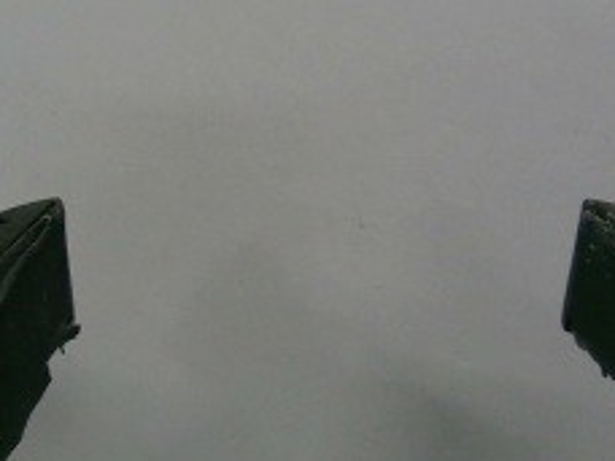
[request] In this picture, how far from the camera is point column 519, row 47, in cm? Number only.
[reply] 18.6
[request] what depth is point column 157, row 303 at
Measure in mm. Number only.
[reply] 128
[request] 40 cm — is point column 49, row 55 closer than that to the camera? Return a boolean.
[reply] True
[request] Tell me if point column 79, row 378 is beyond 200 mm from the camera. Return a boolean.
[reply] False
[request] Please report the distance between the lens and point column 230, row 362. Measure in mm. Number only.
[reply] 123
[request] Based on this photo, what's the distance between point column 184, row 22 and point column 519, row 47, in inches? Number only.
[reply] 4.1
